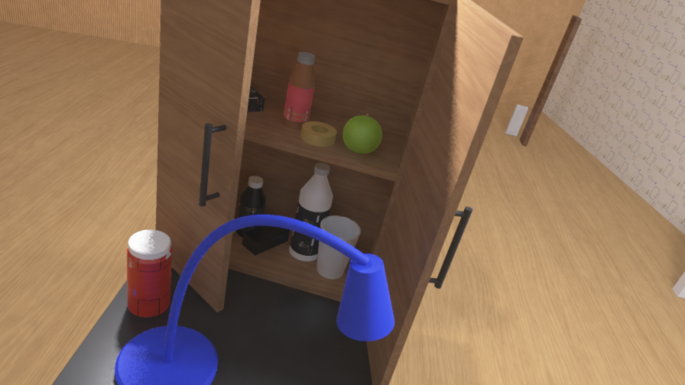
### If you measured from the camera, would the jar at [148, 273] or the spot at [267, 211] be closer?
The jar at [148, 273] is closer.

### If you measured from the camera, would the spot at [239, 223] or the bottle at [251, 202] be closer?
The spot at [239, 223] is closer.

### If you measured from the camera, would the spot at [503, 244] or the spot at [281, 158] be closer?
The spot at [281, 158] is closer.

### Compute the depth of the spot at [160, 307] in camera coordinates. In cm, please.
It's 88.8 centimetres away.

